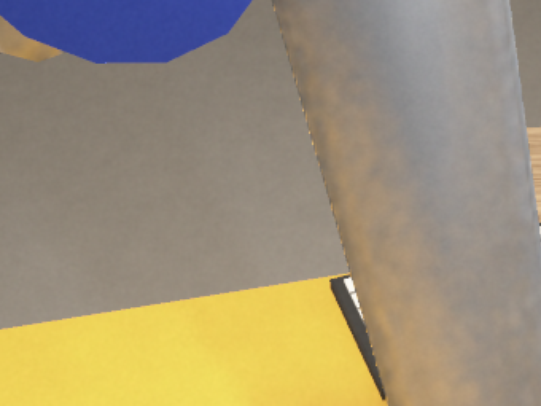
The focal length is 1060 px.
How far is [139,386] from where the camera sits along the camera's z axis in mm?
827

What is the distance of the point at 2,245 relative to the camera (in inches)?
78.86

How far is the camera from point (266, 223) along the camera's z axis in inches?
77.46

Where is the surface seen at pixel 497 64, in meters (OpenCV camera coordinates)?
(0.070, -0.043, 0.325)

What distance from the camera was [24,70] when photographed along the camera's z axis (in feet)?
8.209

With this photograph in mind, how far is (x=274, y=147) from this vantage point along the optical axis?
2.154 m

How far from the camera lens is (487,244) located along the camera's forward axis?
35.6 cm

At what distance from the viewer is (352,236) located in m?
0.369

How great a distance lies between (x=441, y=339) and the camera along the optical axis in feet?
1.243

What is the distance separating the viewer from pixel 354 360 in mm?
822
